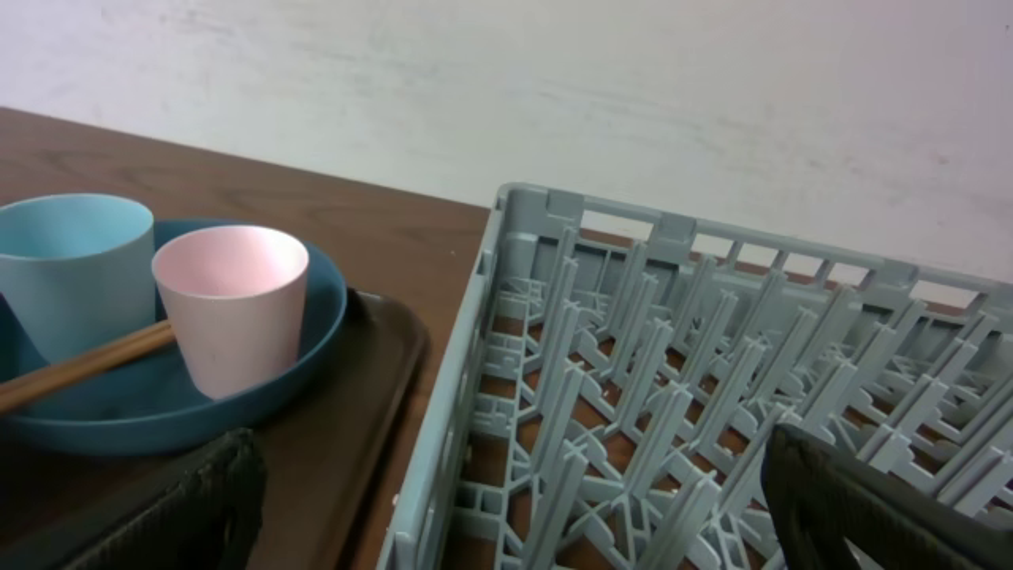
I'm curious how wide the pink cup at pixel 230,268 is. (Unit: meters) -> 0.068
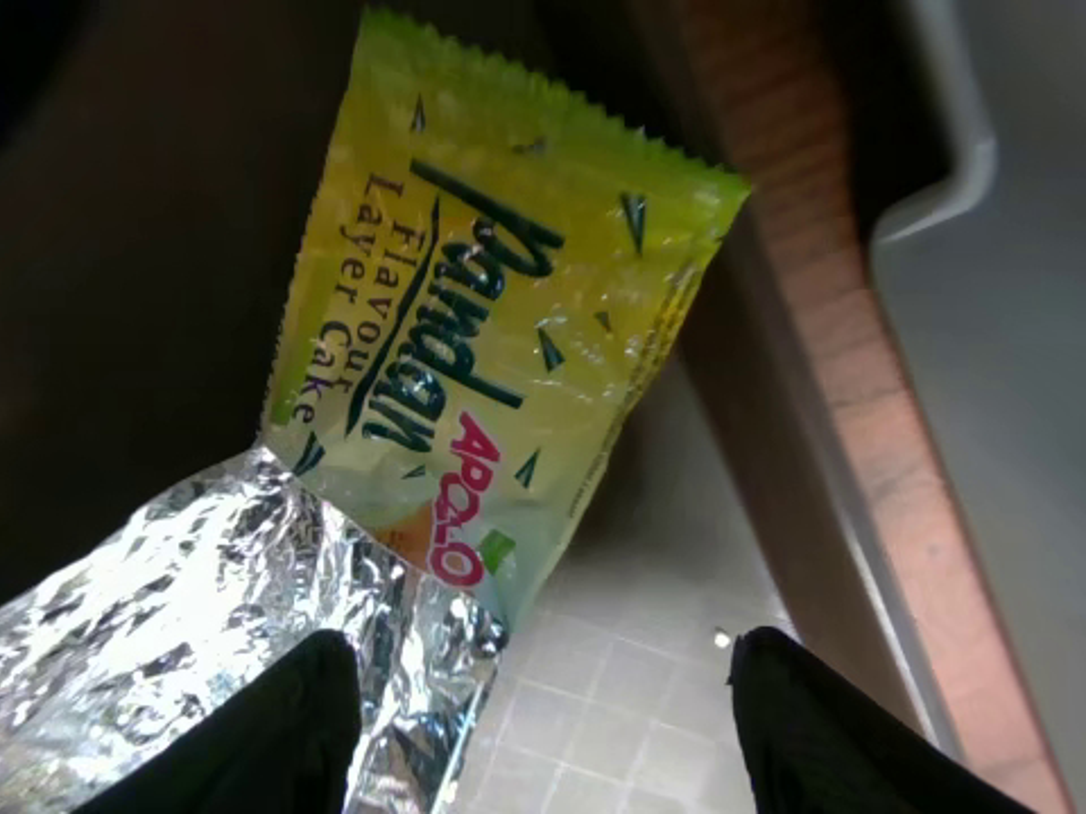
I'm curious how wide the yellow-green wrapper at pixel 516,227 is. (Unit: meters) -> 0.048
